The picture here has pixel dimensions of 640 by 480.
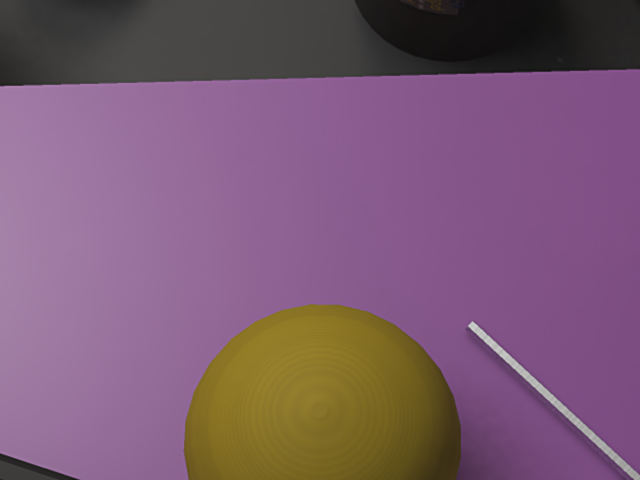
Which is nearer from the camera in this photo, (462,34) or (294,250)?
(294,250)

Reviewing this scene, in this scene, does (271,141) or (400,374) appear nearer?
(400,374)

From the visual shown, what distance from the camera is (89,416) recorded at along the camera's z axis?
1.123 ft

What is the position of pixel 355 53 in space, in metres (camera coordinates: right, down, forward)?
(0.015, -0.081, 0.658)

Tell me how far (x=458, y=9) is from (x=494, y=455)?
30.8 cm

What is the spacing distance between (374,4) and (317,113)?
282 millimetres

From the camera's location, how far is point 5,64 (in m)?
0.660

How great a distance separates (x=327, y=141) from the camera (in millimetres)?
364

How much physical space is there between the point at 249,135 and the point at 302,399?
0.099 meters

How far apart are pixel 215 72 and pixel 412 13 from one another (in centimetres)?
9.2

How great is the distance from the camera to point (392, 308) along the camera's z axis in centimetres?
34.9

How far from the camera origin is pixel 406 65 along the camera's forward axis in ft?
2.149

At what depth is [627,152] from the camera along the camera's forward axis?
14.21 inches

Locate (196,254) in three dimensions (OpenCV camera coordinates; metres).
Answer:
(-0.029, 0.003, 0.355)

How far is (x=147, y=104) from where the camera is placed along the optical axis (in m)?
0.368

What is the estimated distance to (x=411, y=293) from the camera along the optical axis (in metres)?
0.350

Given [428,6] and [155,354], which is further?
[428,6]
